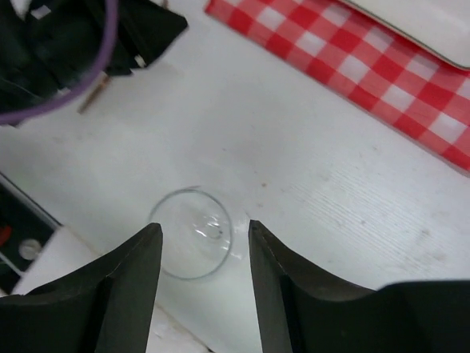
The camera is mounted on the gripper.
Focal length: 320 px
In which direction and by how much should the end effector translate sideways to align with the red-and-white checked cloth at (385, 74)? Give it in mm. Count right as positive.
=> +218
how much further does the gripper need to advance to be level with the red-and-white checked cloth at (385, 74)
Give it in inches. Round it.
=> 11
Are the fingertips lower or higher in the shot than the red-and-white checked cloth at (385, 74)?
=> lower
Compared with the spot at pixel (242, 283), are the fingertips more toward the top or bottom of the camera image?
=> top
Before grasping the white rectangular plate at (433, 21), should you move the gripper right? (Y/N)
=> Y
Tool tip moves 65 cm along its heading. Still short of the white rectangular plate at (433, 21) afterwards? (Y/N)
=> N
